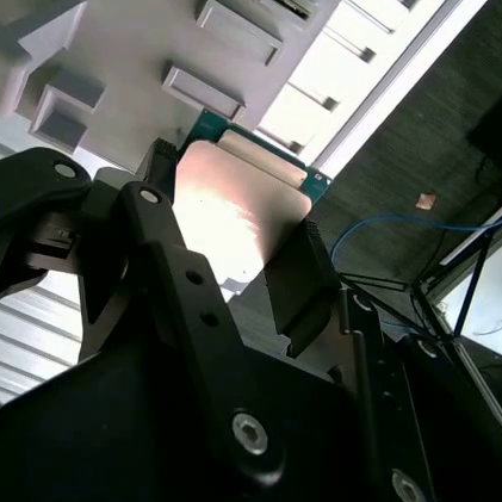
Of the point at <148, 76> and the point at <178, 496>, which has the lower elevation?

point at <148, 76>

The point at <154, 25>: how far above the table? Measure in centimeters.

0.0

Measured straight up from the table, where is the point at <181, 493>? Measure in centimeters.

30.0

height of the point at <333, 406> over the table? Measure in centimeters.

27.6

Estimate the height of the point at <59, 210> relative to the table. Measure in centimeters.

24.4

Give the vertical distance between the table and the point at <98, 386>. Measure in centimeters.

28.7

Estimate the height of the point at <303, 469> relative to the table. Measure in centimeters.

29.1

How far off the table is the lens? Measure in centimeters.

33.1

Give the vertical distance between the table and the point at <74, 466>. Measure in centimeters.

30.0

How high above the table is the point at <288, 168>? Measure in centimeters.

19.3

